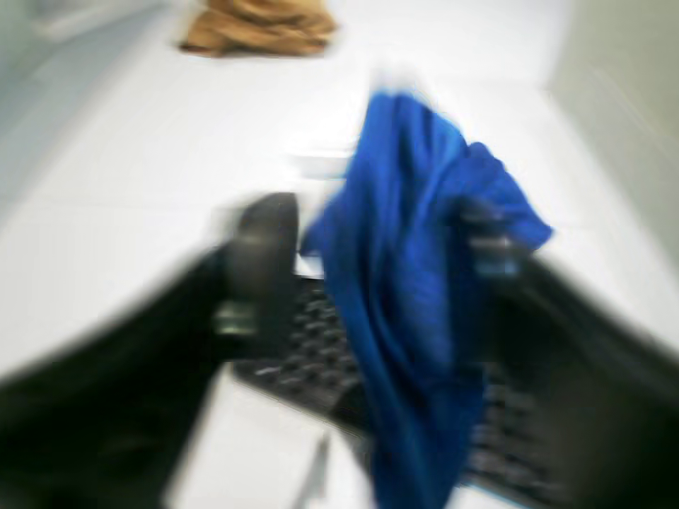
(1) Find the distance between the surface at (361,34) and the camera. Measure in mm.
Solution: ~785mm.
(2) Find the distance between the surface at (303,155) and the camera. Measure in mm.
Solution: ~555mm.
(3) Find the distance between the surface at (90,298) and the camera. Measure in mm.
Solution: ~446mm.
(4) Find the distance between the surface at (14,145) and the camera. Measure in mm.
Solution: ~605mm.
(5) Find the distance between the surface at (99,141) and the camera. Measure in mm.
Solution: ~608mm.
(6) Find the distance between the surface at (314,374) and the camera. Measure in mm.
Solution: ~350mm.
